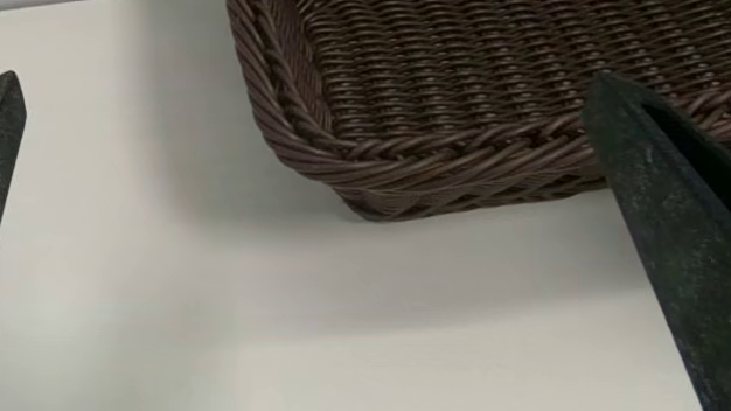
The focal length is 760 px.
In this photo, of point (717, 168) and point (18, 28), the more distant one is point (18, 28).
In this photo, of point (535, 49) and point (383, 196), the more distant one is point (535, 49).
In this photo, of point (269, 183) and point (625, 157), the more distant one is point (269, 183).
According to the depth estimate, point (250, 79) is 0.252m from the camera.
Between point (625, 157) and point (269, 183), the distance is 0.248m.
